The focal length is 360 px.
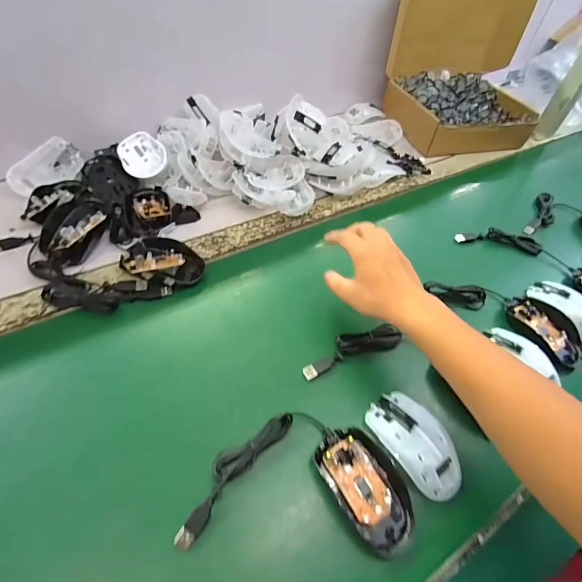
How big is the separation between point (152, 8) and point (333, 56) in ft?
1.31

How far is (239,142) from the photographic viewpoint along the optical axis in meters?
0.57

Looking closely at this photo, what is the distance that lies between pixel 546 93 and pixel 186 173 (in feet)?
3.09

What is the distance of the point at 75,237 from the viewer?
438mm

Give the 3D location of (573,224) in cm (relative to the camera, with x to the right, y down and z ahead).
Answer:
(50.0, -11.7, 63.0)

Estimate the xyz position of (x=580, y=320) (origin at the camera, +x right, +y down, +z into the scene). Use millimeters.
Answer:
(372, 38, 460)

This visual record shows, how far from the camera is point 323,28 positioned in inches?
31.73

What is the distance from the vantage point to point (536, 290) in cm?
50.5

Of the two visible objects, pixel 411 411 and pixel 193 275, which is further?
pixel 193 275

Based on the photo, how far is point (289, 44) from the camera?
31.83 inches

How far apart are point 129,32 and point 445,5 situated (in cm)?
62.0

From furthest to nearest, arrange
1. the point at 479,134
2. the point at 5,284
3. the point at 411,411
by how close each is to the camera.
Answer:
the point at 479,134, the point at 5,284, the point at 411,411

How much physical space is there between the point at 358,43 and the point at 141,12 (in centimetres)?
47.0

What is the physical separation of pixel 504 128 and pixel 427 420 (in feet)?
2.19

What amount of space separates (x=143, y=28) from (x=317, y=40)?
0.38 metres

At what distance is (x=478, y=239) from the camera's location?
58.4cm

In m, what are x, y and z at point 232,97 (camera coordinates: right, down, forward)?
(-0.132, -0.440, 0.817)

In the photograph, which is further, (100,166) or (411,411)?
(100,166)

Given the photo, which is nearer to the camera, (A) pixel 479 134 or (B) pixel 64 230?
(B) pixel 64 230

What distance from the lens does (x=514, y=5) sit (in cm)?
75.0

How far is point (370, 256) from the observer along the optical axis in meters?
0.37

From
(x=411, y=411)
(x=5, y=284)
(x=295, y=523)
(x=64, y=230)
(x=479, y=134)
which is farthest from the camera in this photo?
(x=479, y=134)

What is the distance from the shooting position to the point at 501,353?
0.30 metres
